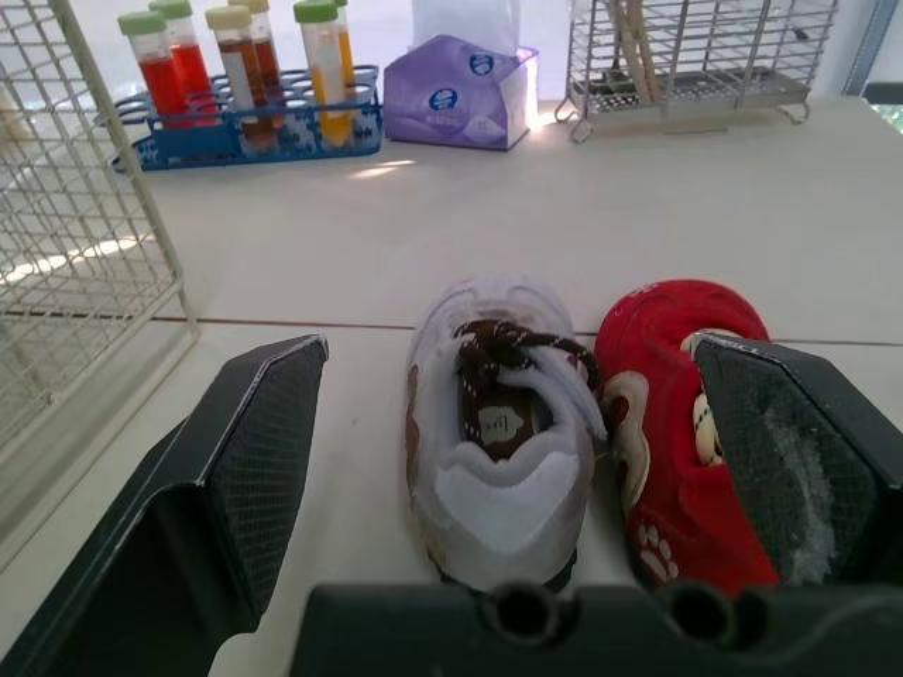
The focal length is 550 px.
(1) Is `depth(the tissue pack) - depth(the small red shoe near x=641, y=327)` negative or positive?
Solution: Positive
(2) Making a two-panel strip of the small red shoe near x=641, y=327 and the tissue pack arranged as they are in the photo, which panel goes on the left, the small red shoe near x=641, y=327 or the tissue pack?
Solution: The tissue pack
(3) Of the tissue pack and the small red shoe near x=641, y=327, is the tissue pack the one that isn't nearer the camera?
Solution: Yes
(4) Suppose the small red shoe near x=641, y=327 gets packed so it sits right over the white shoe near x=500, y=447. In the photo, does the small red shoe near x=641, y=327 move left or right?
Solution: Left
(5) Which of the small red shoe near x=641, y=327 or the tissue pack has the larger y coordinate if y increases downward in the image?
Solution: The small red shoe
(6) Which of the small red shoe near x=641, y=327 or the tissue pack has the larger y coordinate if y increases upward in the image?
Solution: The tissue pack
